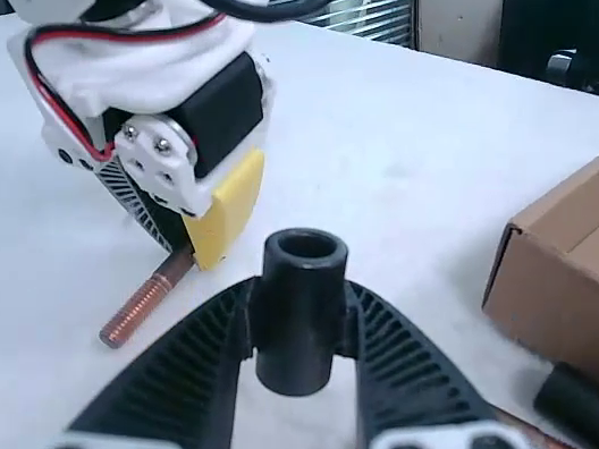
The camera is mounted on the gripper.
1. How far is the black sleeve located at 302,308 from the surface at 2,82 in cm? A rough figure will do.
43 centimeters
2. Okay, how far behind the surface at 325,297 does the surface at 558,339 sit in cm? A rough figure will do.
6 centimeters
3. what is distance of the black sleeve located at 302,308 to the camera
(in cm) A rough figure will do.
12 centimeters
4. please estimate depth for the surface at 136,430
(in cm) A rough figure will do.
8 centimeters
5. the depth at the surface at 571,135 in cm? A rough figure will do.
35 centimeters
6. Figure out whether the surface at 106,74 or the surface at 13,284 is nearer the camera.
the surface at 106,74
